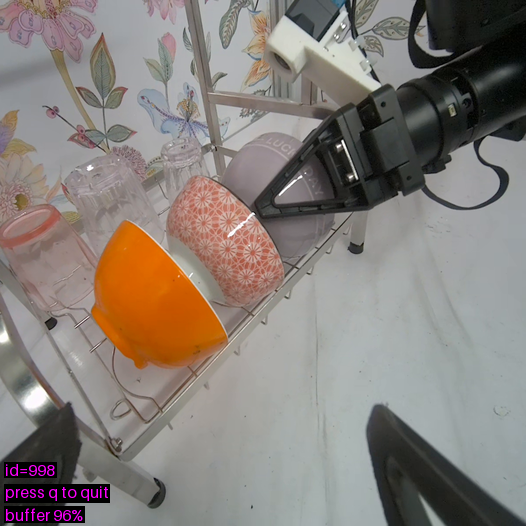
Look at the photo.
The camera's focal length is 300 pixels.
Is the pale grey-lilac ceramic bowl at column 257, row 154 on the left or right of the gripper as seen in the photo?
Right
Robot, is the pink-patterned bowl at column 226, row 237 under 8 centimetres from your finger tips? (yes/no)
No
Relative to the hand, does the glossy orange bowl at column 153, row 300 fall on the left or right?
Left
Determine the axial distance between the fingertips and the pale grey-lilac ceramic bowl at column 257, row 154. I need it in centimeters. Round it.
20 centimetres
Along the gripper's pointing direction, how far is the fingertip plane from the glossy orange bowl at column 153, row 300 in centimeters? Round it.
10 centimetres
